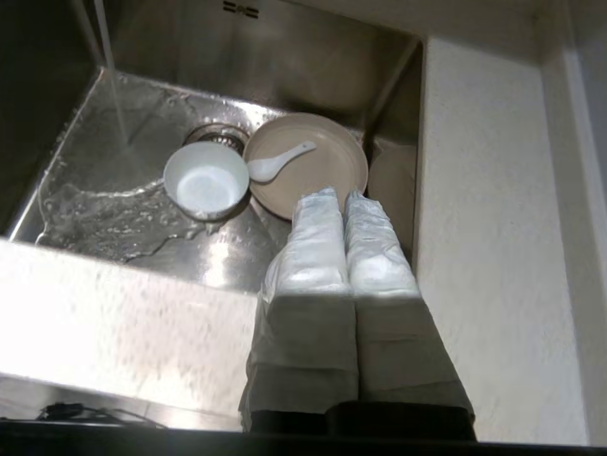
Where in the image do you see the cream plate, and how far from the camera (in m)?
[329,166], 0.680 m

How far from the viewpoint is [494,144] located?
462 millimetres

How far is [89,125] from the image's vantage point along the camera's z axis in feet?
2.138

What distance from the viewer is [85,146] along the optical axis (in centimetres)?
63.5

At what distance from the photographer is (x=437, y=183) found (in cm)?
43.2

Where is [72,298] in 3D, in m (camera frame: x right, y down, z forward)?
(-0.190, 0.058, 0.329)

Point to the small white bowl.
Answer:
(206, 179)

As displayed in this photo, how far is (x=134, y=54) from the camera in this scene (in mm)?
660

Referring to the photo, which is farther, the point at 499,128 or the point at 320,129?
the point at 320,129

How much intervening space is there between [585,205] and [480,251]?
0.111 m

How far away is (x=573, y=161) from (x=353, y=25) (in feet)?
1.061

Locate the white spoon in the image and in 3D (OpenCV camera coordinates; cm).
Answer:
(278,162), at (-4.1, -10.7, 66.4)

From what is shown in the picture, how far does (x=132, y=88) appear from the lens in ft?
2.288

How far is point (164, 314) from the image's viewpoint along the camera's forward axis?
33.7 centimetres

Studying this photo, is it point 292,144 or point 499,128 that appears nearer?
point 499,128

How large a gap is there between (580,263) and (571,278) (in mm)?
17

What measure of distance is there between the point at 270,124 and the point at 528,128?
1.258 feet

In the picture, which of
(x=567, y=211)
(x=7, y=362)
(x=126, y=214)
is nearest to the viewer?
(x=7, y=362)

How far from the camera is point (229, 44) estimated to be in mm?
615

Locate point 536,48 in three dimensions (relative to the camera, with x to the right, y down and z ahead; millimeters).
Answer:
(318, -245, 555)
